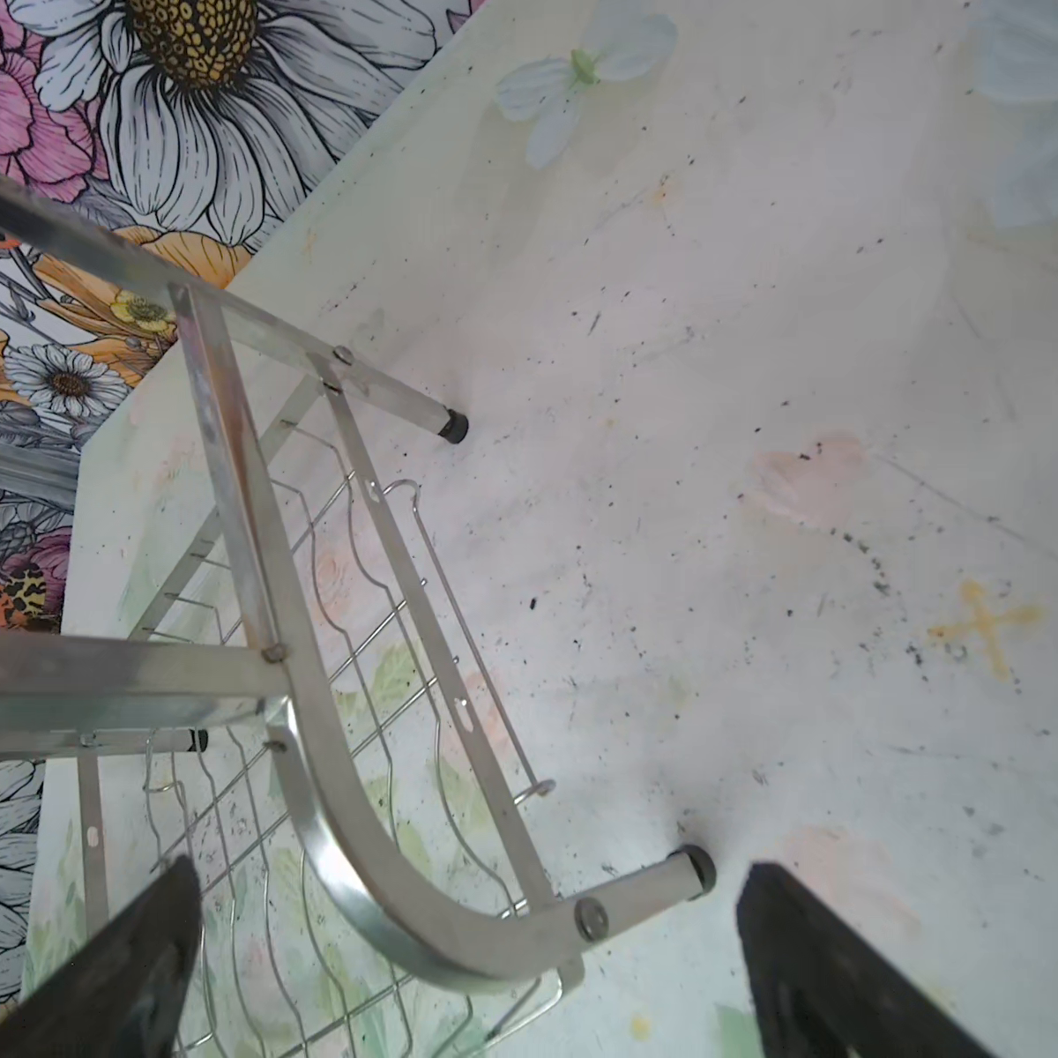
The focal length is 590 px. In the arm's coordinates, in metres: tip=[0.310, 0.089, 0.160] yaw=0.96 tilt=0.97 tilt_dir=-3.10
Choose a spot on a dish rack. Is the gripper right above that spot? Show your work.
Dish rack: at (338, 773)
Where the gripper would land: (754, 800)
Offset right in the picture ≈ -0.041 m
Offset up in the picture ≈ 0.015 m
Picture right, in the arm's axes = (cos(yaw), sin(yaw)) = (cos(0.96), sin(0.96)) = (0.574, 0.819)
Picture up, in the arm's axes = (-sin(yaw), cos(yaw)) = (-0.819, 0.574)
Move = offset right × picture right + offset up × picture up = -0.041 × (0.574, 0.819) + 0.015 × (-0.819, 0.574) = (-0.036, -0.025) m
New position = tip + move = (0.310, 0.089) + (-0.036, -0.025) = (0.274, 0.064) m
Length of the move = √((-0.036)² + (-0.025)²) = 0.044 m
Lined up (within 0.02 m)? 0.044 ≥ 0.02, so no
